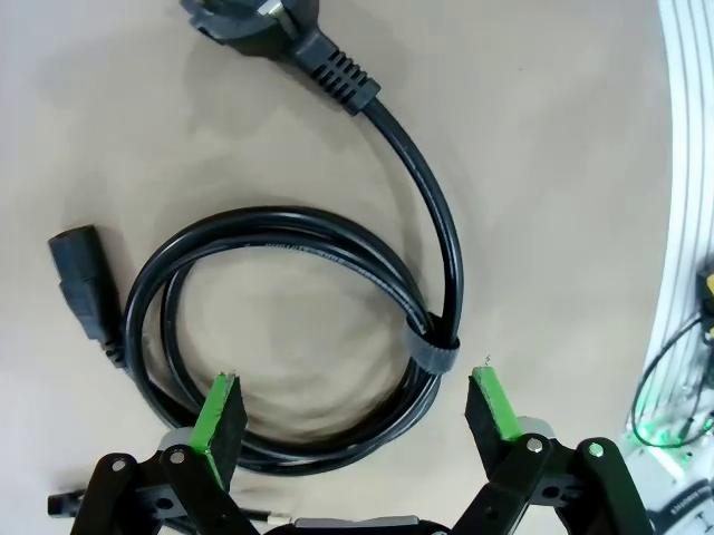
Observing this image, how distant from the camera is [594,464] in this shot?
3.21 inches

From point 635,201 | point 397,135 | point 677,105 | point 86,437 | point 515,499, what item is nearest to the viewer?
point 515,499

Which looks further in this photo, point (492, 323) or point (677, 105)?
point (677, 105)

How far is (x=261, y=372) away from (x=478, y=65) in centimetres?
14.9

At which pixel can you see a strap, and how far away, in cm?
[433, 354], 14.2 cm

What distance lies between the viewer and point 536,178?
14.5 centimetres

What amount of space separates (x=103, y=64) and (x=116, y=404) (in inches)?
6.00

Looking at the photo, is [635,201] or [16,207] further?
[635,201]

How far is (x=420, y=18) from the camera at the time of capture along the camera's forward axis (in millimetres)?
118

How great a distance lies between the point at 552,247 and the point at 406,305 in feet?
0.23

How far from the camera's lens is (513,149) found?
14.0 cm

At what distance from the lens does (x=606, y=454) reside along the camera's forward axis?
0.275 feet

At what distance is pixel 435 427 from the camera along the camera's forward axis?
19.1cm

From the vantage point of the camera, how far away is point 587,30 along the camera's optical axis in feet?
0.40

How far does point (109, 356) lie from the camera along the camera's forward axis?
14.5cm

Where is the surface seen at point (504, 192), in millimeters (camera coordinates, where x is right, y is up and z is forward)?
(57, 32, 146)

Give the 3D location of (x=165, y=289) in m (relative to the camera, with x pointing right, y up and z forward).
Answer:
(-0.073, -0.005, 0.144)

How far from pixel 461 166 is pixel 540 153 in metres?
0.03
